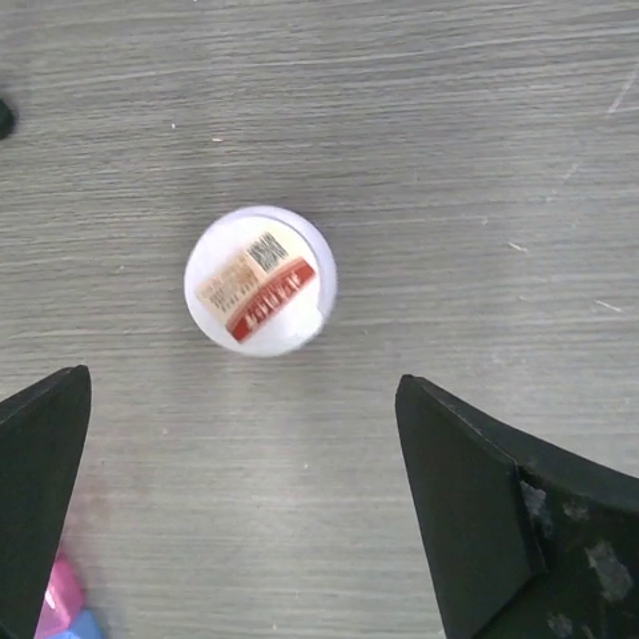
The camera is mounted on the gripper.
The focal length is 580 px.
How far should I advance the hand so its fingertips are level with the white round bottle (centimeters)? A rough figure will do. 3 centimeters
